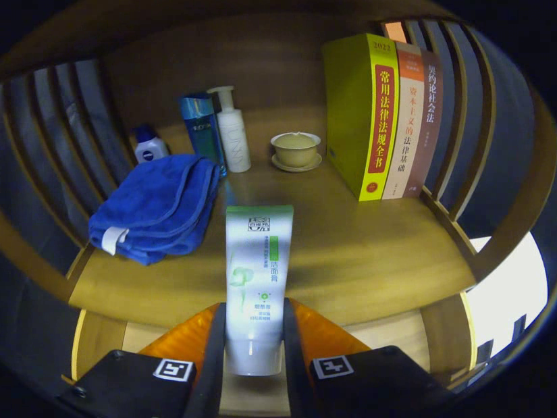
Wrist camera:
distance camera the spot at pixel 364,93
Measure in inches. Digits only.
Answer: 9.2
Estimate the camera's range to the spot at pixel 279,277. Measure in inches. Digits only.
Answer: 4.8
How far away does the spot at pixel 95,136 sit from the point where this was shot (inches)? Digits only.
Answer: 10.8
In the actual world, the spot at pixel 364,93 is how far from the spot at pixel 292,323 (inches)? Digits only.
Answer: 11.6
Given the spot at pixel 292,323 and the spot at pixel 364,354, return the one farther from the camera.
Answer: spot at pixel 292,323
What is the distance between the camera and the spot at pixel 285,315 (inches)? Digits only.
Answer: 4.5
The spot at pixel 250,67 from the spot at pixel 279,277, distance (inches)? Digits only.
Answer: 15.2
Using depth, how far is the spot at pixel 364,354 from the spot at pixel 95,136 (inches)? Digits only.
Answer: 18.5
